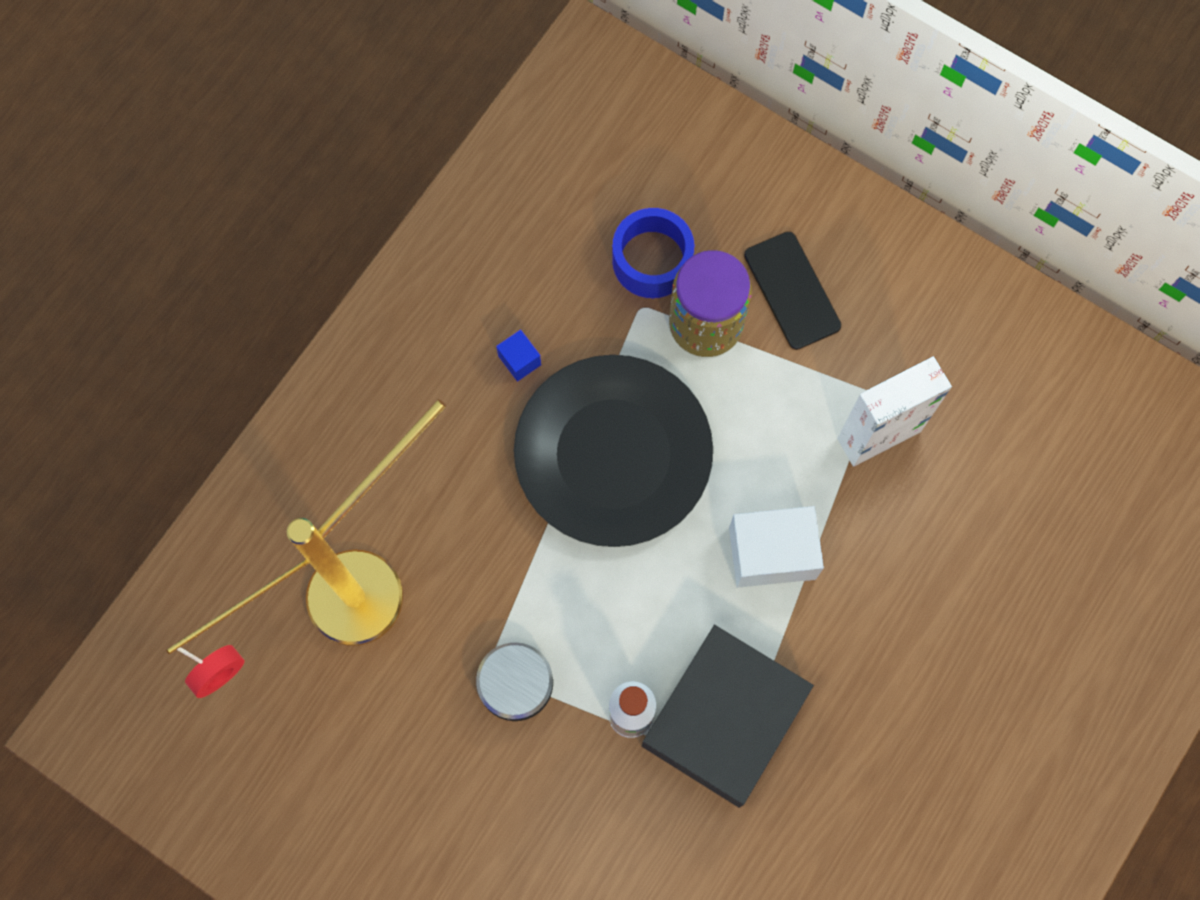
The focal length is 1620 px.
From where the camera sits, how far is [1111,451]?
1.908 metres

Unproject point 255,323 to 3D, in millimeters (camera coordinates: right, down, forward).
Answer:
(-559, -205, 2633)

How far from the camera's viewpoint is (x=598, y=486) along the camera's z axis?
1.892m

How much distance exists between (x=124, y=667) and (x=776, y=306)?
866 millimetres

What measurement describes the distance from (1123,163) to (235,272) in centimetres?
148.2

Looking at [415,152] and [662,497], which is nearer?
[662,497]

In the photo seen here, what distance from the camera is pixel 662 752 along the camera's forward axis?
175.1 centimetres

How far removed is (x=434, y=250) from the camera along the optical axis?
77.79 inches

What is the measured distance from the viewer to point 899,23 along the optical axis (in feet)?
5.745

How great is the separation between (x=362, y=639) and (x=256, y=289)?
3.238ft

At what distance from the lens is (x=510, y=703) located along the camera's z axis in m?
1.794

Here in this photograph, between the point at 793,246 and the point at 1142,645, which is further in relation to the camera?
the point at 793,246

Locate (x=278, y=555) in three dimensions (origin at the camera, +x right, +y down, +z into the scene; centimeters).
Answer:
(-37.1, 12.2, 187.5)

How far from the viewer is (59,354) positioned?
2.619 metres

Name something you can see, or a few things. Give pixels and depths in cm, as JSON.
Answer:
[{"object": "block", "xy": [519, 355], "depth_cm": 190.1}, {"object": "jar", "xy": [709, 303], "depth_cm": 181.7}]

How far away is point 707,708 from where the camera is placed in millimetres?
1764

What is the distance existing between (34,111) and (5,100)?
55 millimetres

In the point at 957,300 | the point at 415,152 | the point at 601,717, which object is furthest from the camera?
the point at 415,152
